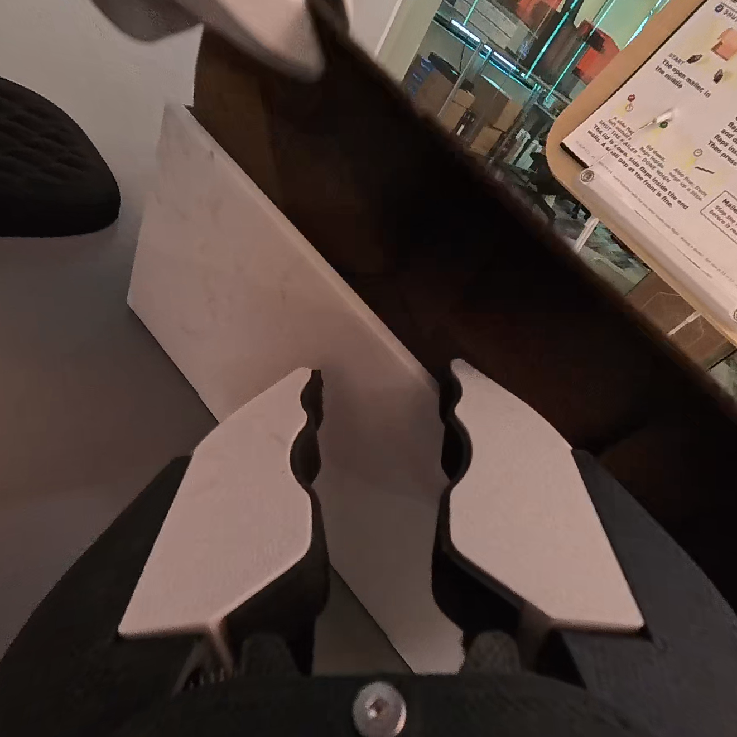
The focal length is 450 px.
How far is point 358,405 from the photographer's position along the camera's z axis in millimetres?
156

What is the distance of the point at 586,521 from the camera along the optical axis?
7.4cm

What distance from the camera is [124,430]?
19.2 centimetres

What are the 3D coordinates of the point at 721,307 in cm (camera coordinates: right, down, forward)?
(31.5, -5.2, 39.1)

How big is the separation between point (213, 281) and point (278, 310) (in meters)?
0.04

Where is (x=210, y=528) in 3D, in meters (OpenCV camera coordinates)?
(-0.027, 0.028, 0.077)

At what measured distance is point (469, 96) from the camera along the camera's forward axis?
139.54 inches

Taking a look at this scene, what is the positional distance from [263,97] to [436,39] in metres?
4.12

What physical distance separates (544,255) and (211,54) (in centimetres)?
13.6

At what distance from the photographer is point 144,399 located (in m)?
0.21

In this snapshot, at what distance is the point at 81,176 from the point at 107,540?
25.4cm

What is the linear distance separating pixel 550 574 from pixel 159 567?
0.200 feet

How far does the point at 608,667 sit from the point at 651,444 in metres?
0.07

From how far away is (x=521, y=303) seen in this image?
123 millimetres

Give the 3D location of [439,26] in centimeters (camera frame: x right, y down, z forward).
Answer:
(53.5, -247.7, 347.5)

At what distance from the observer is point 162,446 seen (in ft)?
0.64

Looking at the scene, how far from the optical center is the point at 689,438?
10.6 centimetres

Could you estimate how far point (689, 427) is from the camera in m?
0.10
